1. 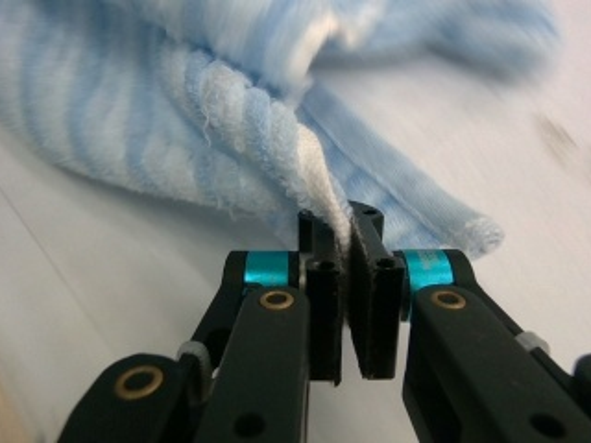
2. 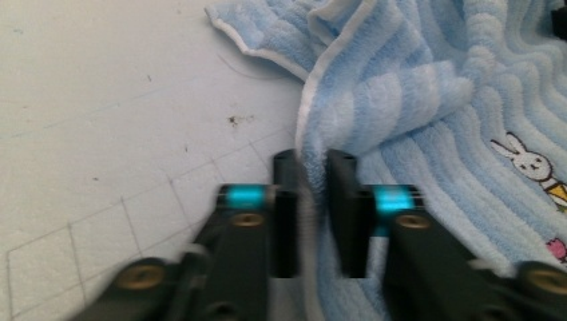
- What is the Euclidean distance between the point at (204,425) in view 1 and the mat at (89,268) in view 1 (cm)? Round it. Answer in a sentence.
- The distance from the point at (204,425) in view 1 to the mat at (89,268) in view 1 is 10 cm.
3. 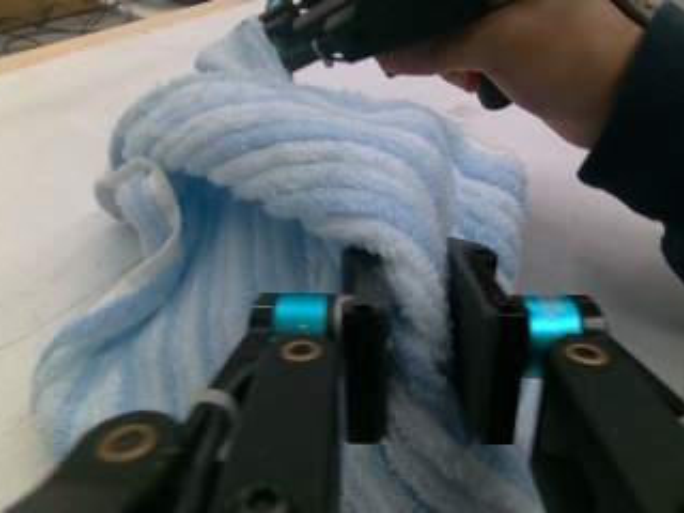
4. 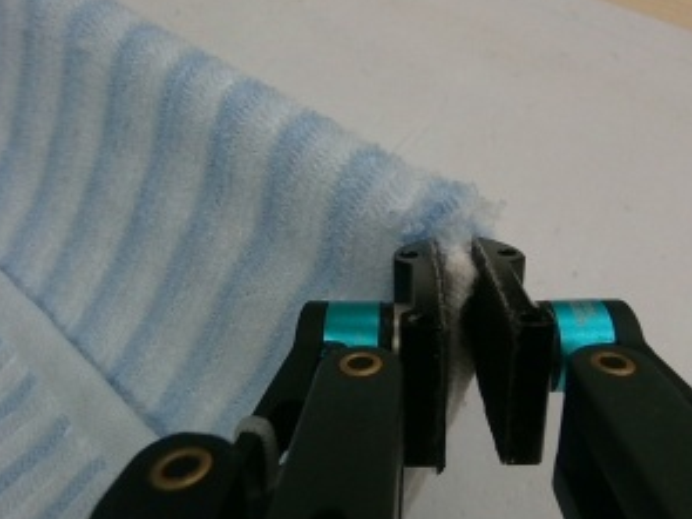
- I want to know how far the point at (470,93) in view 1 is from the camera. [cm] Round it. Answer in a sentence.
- Looking through the camera, the point at (470,93) in view 1 is about 19 cm away.
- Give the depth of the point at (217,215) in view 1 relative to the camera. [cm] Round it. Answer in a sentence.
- The point at (217,215) in view 1 has a depth from the camera of 12 cm.
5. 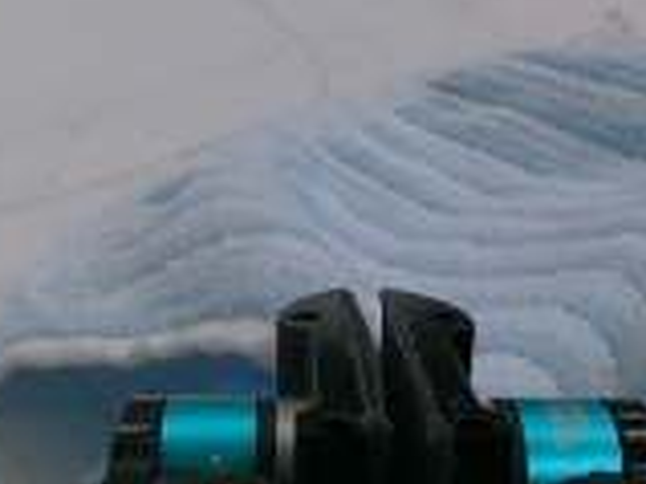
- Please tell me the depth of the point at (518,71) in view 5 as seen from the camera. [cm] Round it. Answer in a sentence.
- The distance between the lens and the point at (518,71) in view 5 is 24 cm.
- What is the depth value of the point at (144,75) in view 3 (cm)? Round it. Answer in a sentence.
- The camera sees the point at (144,75) in view 3 at a depth of 38 cm.
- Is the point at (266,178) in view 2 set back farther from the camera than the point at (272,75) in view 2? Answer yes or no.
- no
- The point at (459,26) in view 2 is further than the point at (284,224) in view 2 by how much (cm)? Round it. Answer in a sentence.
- Measured from the camera, the point at (459,26) in view 2 sits behind the point at (284,224) in view 2 by 10 cm.
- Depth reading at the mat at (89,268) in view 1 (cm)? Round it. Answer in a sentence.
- The distance between the camera and the mat at (89,268) in view 1 comes out to 13 cm.
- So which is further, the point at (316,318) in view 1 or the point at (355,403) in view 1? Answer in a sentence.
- Ranking the point at (316,318) in view 1 and the point at (355,403) in view 1 by depth, the farther comes out as the point at (355,403) in view 1.
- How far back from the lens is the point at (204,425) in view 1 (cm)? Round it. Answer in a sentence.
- As far as I can tell, the point at (204,425) in view 1 is 5 cm from the camera.
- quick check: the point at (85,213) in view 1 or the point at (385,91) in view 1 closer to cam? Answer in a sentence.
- Between the point at (85,213) in view 1 and the point at (385,91) in view 1, the one that comes first in depth is the point at (85,213) in view 1.
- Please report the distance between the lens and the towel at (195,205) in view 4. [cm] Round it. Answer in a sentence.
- The towel at (195,205) in view 4 has a depth from the camera of 15 cm.
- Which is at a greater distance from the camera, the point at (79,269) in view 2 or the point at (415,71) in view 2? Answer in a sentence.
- Measured from the camera, the farther of the point at (79,269) in view 2 and the point at (415,71) in view 2 is the point at (415,71) in view 2.
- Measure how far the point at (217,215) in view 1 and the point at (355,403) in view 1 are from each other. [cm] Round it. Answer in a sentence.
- The point at (217,215) in view 1 and the point at (355,403) in view 1 sit about 7 cm from each other.
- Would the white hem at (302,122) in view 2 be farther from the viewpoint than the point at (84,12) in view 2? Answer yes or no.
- no
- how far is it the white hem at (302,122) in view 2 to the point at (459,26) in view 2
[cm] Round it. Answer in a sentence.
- The real-world distance between the white hem at (302,122) in view 2 and the point at (459,26) in view 2 is approximately 14 cm.
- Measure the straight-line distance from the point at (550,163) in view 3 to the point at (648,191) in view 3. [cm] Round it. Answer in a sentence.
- The straight-line distance between the point at (550,163) in view 3 and the point at (648,191) in view 3 is 15 cm.
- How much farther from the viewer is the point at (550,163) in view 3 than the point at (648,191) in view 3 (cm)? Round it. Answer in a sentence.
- Relative to the camera, the point at (550,163) in view 3 is deeper than the point at (648,191) in view 3 by 14 cm.
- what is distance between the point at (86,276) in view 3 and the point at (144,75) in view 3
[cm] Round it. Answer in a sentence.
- The Euclidean distance from the point at (86,276) in view 3 to the point at (144,75) in view 3 measures 22 cm.
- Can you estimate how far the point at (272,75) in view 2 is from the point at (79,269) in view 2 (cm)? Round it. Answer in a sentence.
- The Euclidean distance from the point at (79,269) in view 2 to the point at (272,75) in view 2 measures 13 cm.
